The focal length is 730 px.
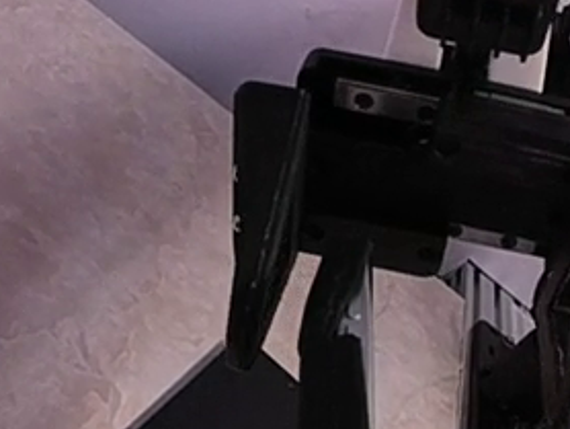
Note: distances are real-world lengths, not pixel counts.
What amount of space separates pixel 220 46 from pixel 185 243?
0.313 metres

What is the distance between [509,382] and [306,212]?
1.221 ft

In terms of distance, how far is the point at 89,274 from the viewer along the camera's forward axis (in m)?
0.404

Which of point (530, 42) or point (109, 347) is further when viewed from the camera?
point (109, 347)

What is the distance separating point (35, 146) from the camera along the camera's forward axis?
17.98 inches

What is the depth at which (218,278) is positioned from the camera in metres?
0.477

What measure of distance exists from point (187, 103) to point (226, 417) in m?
0.336

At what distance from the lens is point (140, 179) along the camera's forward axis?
504mm

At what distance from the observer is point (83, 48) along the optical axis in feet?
1.934

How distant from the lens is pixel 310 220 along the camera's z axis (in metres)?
0.242

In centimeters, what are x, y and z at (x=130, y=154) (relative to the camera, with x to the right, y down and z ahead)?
(-11.2, -4.3, 51.7)

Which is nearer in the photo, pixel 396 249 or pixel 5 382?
pixel 396 249

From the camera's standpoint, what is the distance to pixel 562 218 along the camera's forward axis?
0.709 ft

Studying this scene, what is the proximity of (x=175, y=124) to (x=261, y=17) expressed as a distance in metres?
0.179

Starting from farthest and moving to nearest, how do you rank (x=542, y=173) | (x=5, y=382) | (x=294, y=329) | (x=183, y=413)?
(x=294, y=329)
(x=183, y=413)
(x=5, y=382)
(x=542, y=173)

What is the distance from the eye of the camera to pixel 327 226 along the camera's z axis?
9.49 inches

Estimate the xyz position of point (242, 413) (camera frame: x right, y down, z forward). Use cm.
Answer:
(-2.3, 10.9, 38.7)

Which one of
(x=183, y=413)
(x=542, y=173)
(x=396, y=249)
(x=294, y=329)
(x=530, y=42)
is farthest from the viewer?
(x=294, y=329)

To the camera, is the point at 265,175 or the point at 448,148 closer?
the point at 265,175

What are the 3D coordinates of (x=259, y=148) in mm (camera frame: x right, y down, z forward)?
(-7, -18, 200)

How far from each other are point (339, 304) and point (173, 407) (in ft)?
0.761

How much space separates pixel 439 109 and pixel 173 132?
15.48 inches

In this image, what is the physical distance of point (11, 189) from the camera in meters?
0.412
